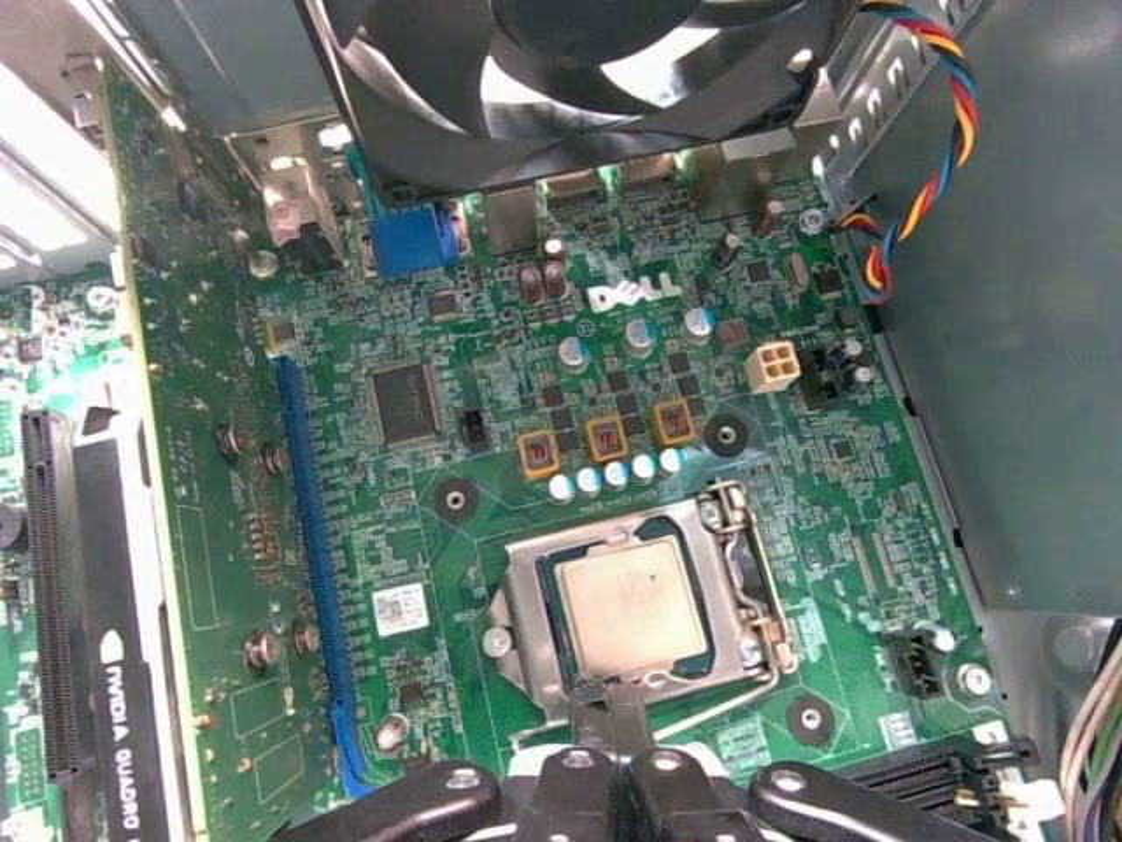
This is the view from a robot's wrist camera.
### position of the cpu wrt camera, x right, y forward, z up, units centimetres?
(1.7, 17.2, -4.4)

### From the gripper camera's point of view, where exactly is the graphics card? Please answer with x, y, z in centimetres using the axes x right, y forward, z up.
(-7.0, 10.6, -4.0)

